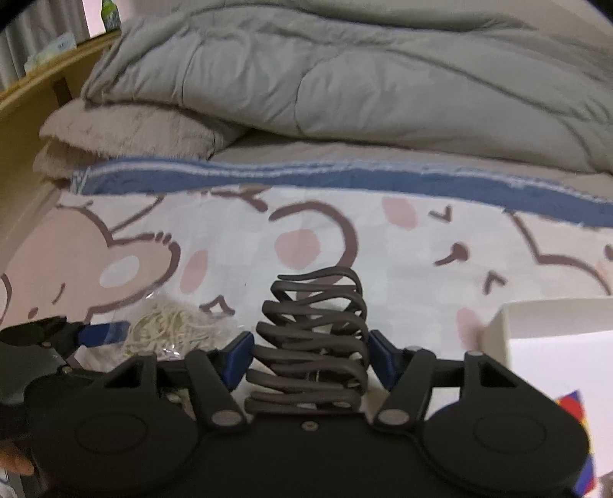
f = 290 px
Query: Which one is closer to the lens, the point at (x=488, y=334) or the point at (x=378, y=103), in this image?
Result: The point at (x=488, y=334).
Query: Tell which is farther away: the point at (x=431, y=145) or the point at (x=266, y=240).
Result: The point at (x=431, y=145).
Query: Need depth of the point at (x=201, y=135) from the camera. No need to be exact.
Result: Approx. 17 inches.
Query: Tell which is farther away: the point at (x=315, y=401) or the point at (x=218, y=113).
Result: The point at (x=218, y=113).
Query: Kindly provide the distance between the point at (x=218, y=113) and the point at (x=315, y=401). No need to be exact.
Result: Approx. 18 inches.
